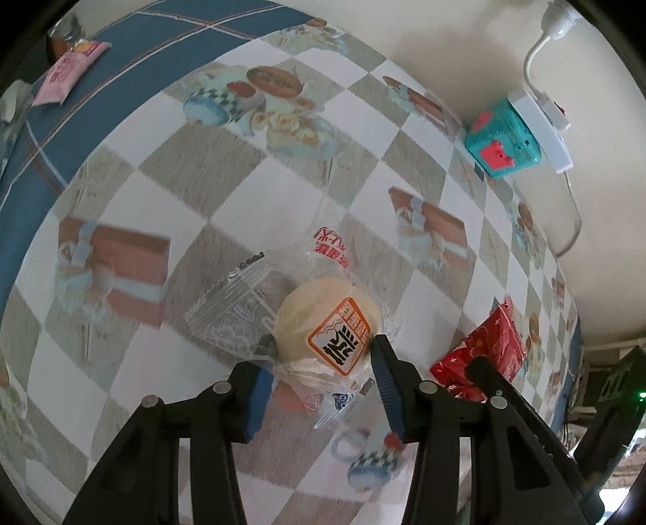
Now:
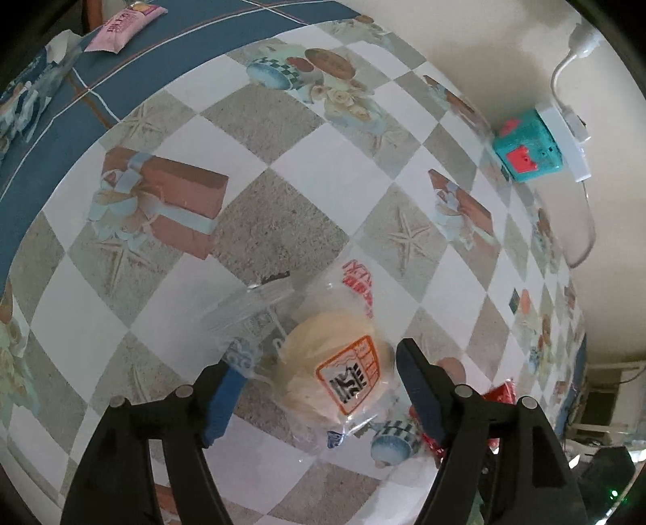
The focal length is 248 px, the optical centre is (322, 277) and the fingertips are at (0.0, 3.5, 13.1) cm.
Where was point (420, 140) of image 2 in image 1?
[377, 155]
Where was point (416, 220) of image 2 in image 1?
[374, 250]
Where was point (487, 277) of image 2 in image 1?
[462, 294]
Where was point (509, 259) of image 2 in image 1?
[487, 267]
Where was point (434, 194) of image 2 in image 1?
[396, 216]
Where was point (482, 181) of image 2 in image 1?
[453, 187]
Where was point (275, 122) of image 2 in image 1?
[213, 166]
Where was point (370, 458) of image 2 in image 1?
[348, 487]
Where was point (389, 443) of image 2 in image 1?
[366, 472]
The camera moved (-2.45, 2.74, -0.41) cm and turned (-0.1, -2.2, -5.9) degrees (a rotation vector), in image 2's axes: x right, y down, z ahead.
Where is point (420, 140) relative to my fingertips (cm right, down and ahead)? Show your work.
Same point in image 1: (377, 155)
Lens distortion: too large to triangulate
Depth by eye ≈ 18.5 cm
Right of the camera ≈ 8.8 cm
Down from the camera ≈ -12.3 cm
Offset = (right, down, depth) − fingertips = (8.8, -12.3, 18.5) − (0.0, 3.5, 13.1) = (8.8, -15.8, 5.4) cm
Between the fingers? no
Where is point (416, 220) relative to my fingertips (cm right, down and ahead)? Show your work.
Same point in image 1: (374, 250)
Lens distortion: too large to triangulate
Depth by eye ≈ 16.9 cm
Right of the camera ≈ 6.9 cm
Down from the camera ≈ -4.2 cm
Offset = (right, down, depth) − fingertips = (6.9, -4.2, 16.9) − (0.0, 3.5, 13.1) = (6.9, -7.7, 3.8) cm
Between the fingers? no
